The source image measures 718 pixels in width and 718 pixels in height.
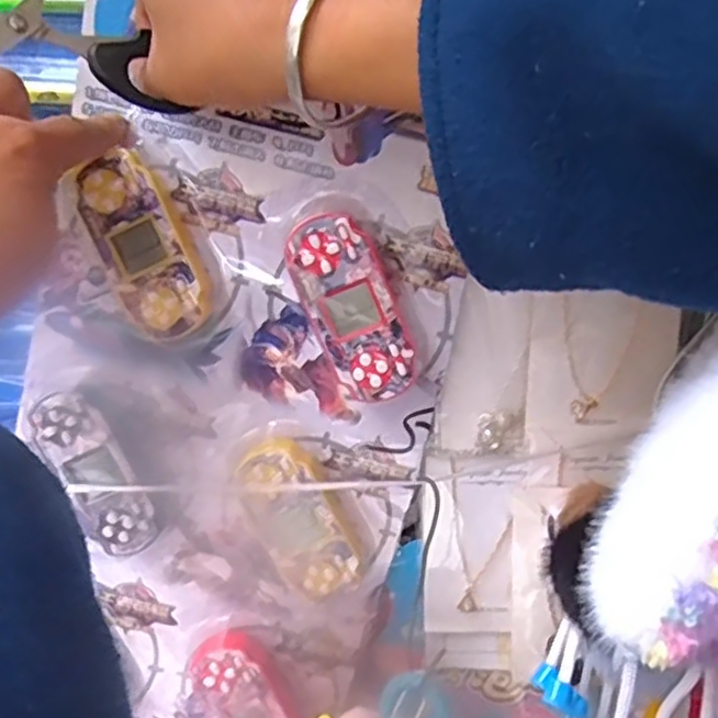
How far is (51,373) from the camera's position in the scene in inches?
14.37

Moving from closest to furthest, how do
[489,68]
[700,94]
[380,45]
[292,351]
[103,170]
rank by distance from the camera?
[700,94], [489,68], [380,45], [103,170], [292,351]

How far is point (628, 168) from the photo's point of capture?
20.4 centimetres

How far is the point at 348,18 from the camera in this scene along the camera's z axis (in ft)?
0.770

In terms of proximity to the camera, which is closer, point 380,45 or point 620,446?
point 380,45

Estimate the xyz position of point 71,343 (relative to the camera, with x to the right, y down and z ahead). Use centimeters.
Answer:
(-14.4, -0.8, 36.3)

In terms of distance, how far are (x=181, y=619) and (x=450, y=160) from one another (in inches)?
11.46

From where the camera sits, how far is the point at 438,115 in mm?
219

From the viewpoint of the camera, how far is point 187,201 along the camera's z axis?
0.342m

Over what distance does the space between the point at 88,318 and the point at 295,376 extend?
10.7 centimetres

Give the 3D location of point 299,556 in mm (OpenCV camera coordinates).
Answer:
(-30, 98, 359)

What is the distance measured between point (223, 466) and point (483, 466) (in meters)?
0.132

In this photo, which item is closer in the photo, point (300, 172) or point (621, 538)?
point (621, 538)

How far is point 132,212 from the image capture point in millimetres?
324

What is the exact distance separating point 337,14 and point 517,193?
86 mm

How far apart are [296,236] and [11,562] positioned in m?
0.190

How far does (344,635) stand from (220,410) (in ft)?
0.468

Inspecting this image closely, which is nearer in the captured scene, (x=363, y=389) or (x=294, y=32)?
(x=294, y=32)

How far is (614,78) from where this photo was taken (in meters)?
0.188

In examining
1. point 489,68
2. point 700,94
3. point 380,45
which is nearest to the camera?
point 700,94

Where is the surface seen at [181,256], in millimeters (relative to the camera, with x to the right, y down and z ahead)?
(-80, -46, 327)

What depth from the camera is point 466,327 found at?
1.126 feet

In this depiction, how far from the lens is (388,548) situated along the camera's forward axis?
1.238 ft
